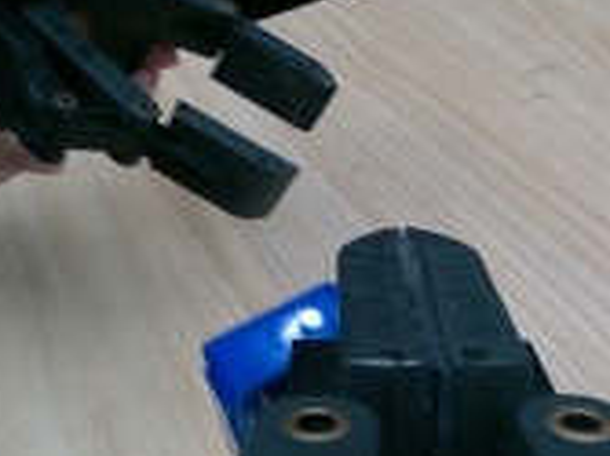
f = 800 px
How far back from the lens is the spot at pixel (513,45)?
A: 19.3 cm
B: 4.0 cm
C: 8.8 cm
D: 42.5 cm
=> D: 42.5 cm
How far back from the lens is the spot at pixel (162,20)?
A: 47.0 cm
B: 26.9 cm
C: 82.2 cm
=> B: 26.9 cm
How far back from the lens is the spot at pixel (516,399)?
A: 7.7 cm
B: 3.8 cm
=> A: 7.7 cm
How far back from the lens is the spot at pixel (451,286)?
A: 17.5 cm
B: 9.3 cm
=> B: 9.3 cm
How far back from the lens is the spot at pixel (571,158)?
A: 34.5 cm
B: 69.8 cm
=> A: 34.5 cm
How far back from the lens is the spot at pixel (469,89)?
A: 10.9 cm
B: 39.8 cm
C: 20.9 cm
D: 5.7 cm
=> B: 39.8 cm
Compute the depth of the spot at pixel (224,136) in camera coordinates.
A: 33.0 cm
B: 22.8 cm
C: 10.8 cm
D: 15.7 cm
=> B: 22.8 cm
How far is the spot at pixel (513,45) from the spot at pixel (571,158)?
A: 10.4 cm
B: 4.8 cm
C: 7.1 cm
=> A: 10.4 cm
